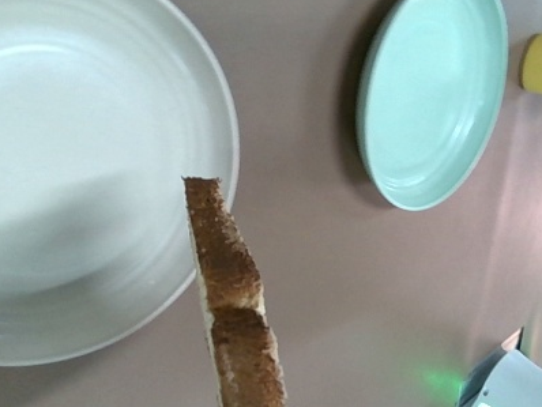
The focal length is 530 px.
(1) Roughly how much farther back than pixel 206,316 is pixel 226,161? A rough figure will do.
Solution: about 17 centimeters
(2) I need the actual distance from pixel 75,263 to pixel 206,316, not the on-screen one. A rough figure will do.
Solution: about 16 centimeters
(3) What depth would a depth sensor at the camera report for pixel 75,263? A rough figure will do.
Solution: about 28 centimeters
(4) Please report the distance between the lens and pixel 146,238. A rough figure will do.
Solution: about 31 centimeters
